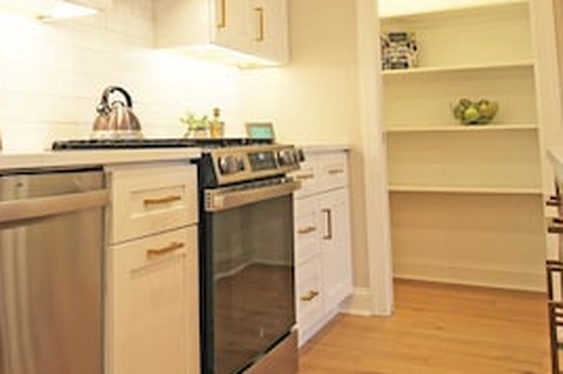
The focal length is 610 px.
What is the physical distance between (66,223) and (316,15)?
8.94 ft

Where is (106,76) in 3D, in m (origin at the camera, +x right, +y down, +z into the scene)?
(-0.78, -0.49, 2.58)

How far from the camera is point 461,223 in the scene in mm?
4721

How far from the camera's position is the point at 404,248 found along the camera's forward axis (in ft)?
15.9

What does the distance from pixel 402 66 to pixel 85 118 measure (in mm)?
2811

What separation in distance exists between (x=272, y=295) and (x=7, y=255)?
1356mm

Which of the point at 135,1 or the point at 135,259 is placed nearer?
the point at 135,259

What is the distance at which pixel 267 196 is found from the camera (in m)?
2.35

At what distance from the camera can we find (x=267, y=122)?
3.88m

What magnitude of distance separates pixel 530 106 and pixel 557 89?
3.68 ft

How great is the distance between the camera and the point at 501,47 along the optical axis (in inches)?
181

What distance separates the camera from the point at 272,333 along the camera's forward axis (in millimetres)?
2439

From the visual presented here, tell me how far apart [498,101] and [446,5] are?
76 cm

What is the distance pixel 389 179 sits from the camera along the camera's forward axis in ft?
15.8

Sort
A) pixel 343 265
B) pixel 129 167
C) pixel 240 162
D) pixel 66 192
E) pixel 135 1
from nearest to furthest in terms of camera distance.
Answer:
1. pixel 66 192
2. pixel 129 167
3. pixel 240 162
4. pixel 135 1
5. pixel 343 265

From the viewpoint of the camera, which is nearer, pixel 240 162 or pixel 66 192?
pixel 66 192

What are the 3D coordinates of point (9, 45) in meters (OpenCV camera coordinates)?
(-0.97, -0.50, 2.00)

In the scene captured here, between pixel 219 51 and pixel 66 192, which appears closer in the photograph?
pixel 66 192

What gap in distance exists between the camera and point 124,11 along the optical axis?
273 centimetres

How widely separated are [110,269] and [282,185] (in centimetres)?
105

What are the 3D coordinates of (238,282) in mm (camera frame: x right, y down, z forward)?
(-162, 316, 2163)

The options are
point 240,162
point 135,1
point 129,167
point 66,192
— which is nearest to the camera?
point 66,192

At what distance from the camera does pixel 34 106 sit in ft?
7.01
